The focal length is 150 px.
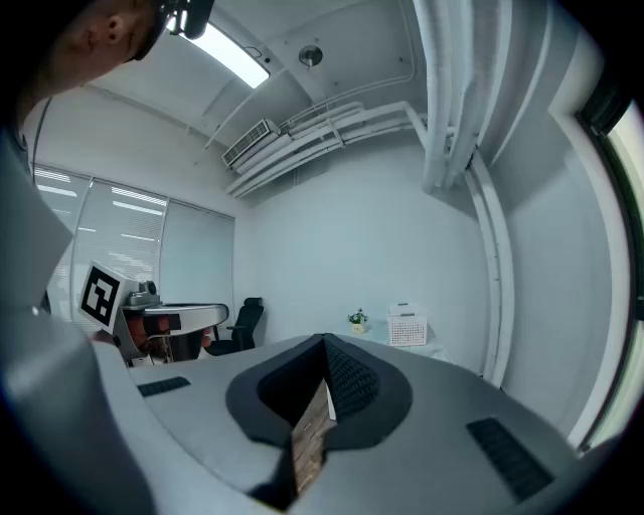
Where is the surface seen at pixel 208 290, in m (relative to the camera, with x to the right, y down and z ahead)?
(-1.652, 0.484, 1.863)

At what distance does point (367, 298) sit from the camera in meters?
1.502

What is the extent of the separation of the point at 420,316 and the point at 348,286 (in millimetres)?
886

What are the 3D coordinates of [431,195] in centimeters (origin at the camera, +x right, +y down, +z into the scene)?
(110.6, -62.8, 130.6)

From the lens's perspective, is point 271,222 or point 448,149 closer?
point 448,149

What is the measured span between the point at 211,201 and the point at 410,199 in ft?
9.029

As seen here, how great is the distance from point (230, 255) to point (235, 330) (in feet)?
3.834

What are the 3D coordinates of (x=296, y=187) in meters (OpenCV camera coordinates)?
(-0.405, -1.038, 2.142)

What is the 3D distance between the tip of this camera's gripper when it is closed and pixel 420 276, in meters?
1.513

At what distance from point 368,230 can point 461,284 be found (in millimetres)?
1059

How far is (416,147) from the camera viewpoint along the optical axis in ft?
4.585

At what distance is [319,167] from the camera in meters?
1.993

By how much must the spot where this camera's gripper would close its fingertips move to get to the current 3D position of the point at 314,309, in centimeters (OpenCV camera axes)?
(-10.0, 58.2, 166.4)

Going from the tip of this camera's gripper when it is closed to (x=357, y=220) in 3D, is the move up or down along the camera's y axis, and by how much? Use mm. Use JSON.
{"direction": "up", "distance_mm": 455}

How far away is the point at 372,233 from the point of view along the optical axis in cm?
155.4

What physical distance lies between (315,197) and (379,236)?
1006mm

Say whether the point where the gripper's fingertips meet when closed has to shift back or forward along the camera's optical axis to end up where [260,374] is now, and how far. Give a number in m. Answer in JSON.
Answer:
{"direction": "back", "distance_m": 0.049}

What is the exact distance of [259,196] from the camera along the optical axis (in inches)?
100.66

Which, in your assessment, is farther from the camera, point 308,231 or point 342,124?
point 308,231

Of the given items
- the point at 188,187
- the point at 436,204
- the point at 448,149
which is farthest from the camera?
the point at 188,187

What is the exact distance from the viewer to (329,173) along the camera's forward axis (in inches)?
74.72

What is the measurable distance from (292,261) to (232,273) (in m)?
1.087

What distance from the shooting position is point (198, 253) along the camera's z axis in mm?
1806

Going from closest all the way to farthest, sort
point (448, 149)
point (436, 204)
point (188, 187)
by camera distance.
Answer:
point (448, 149), point (436, 204), point (188, 187)

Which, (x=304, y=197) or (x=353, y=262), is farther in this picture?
(x=304, y=197)

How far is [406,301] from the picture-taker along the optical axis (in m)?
1.328

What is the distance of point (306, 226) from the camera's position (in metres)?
1.963
